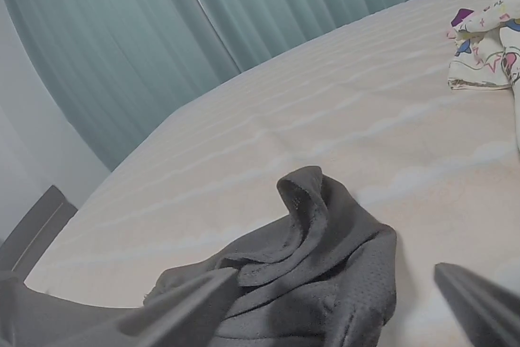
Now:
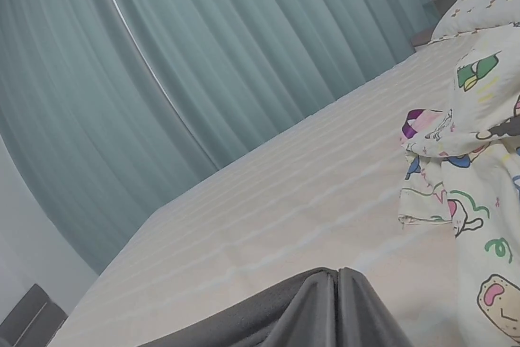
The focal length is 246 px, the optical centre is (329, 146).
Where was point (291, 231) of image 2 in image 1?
[328, 100]
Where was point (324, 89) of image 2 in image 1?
[362, 6]
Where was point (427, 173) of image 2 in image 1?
[480, 48]
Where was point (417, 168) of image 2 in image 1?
[467, 49]
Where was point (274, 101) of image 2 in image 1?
[308, 10]
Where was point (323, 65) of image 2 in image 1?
out of view
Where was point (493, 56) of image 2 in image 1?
out of view
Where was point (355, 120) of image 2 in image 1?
[396, 25]
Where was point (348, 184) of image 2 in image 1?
[391, 65]
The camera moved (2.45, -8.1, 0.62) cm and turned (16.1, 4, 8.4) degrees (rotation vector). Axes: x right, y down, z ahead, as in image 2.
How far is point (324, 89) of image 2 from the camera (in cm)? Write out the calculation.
In image 1: (362, 6)
Lens distortion: too large to triangulate
Depth by eye ≈ 134.8 cm
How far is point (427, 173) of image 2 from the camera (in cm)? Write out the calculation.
In image 1: (480, 48)
Lens distortion: too large to triangulate
Depth by eye ≈ 23.6 cm
